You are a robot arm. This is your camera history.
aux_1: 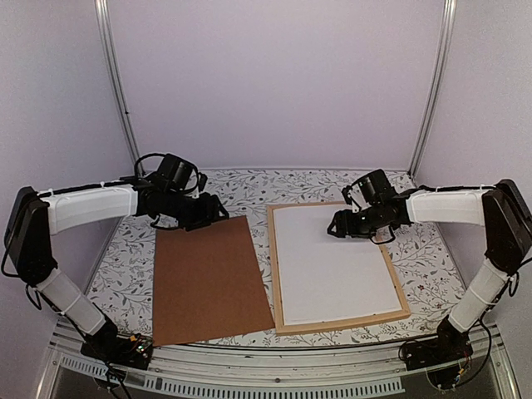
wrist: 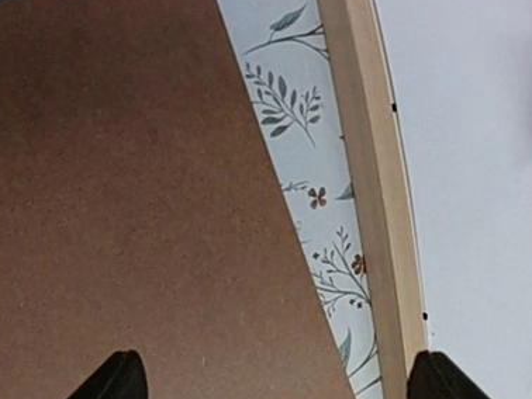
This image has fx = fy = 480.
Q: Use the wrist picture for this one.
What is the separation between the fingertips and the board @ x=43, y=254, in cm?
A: Distance is 13.5 centimeters.
